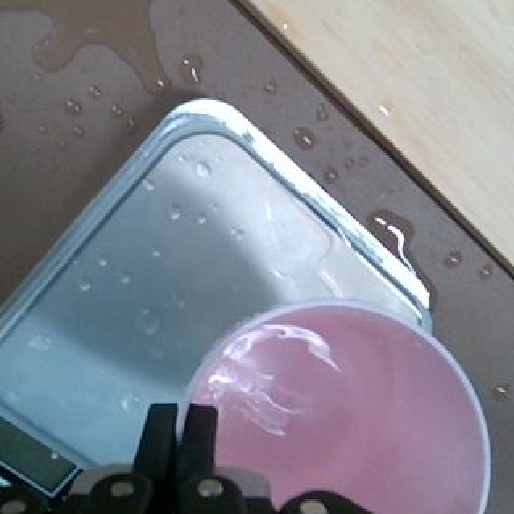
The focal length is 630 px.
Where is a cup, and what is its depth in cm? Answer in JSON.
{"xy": [345, 424], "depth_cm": 19.7}
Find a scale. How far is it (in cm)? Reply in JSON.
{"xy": [168, 287], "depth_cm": 24.1}
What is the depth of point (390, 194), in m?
0.28
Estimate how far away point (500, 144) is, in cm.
26.9
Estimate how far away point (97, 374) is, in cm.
24.7
